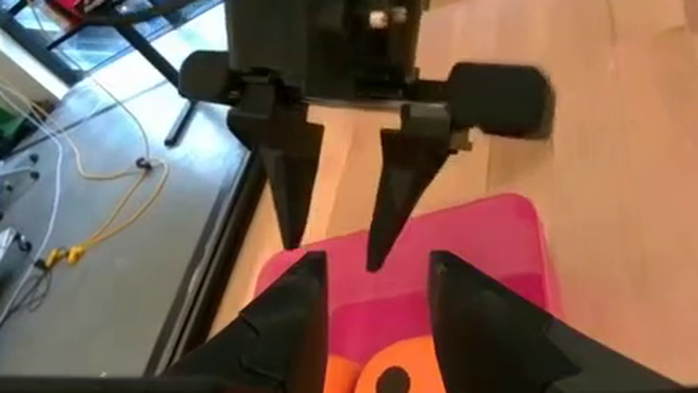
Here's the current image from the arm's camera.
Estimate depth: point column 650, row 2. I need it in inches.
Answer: 16.9 in from the camera.
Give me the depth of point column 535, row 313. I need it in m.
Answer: That's 0.078 m.
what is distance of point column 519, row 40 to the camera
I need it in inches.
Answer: About 19.3 in.
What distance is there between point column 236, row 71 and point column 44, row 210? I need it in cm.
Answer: It's about 372.0 cm.
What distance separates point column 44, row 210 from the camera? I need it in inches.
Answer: It's 133.9 in away.
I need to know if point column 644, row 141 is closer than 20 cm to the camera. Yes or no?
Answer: No.
